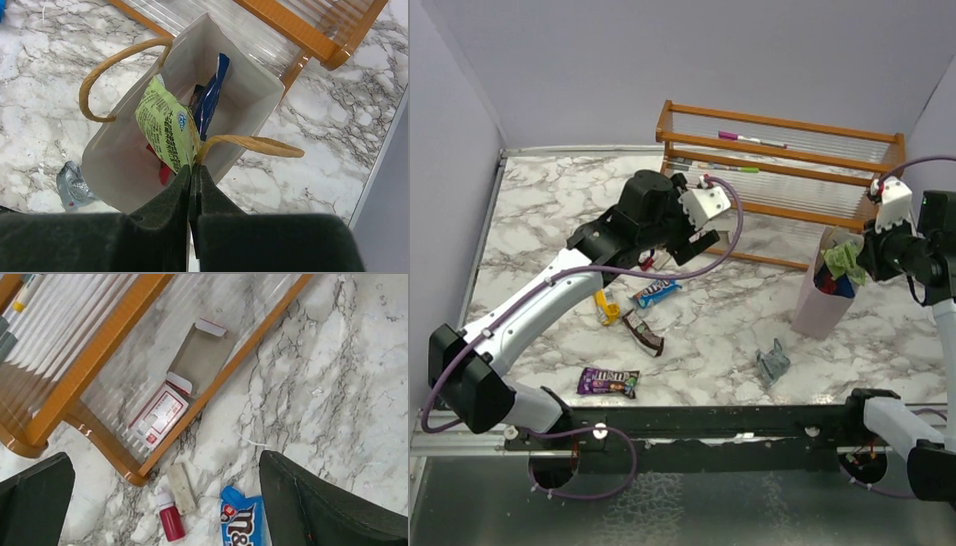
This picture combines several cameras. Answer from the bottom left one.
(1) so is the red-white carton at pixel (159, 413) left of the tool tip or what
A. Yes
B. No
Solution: A.
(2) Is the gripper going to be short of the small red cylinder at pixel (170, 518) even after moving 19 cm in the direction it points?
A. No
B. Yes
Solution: A.
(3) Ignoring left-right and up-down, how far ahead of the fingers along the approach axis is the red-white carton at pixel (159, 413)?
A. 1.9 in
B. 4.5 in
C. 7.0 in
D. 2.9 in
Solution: C.
